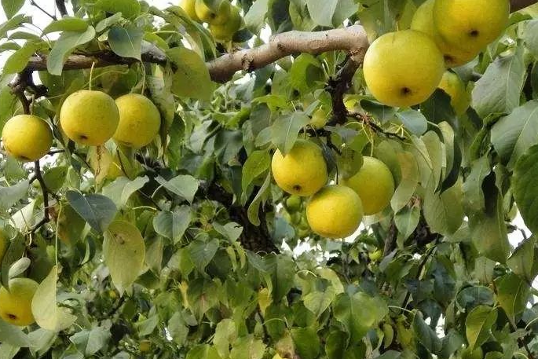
Query: Could you tell me whether the ripe yellow pear at 403,67 would fit into a gap 180 mm wide? Yes or no?
Result: yes
Query: At what distance from the camera does the ripe yellow pear at 403,67 appear? Report lengths in millimetres. No need to be exact.
Result: Roughly 997 mm.
